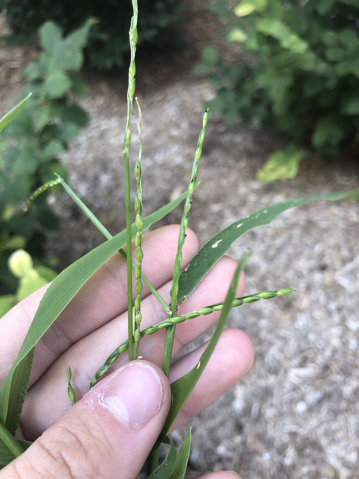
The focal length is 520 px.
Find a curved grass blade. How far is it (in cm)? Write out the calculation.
Position in the image: (195, 373)
Edges: (151, 453), (246, 254)
Apparent span = √((246 − 151)² + (453 − 254)²) = 221 px
Actual span ≈ 6.3 cm
Depth = focal length × actual span ÷ apparent span = 520 × 6.3 ÷ 221 = 14.8 cm
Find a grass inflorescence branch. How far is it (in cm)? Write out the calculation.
Position in the image: (179, 248)
Edges: (166, 375), (206, 110)
Apparent span = √((206 − 166)² + (375 − 110)²) = 268 px
Actual span ≈ 8.5 cm
Depth = focal length × actual span ÷ apparent span = 520 × 8.5 ÷ 268 = 16.5 cm
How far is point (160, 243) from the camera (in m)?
0.228
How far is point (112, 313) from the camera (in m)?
0.230
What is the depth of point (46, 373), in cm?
22.1
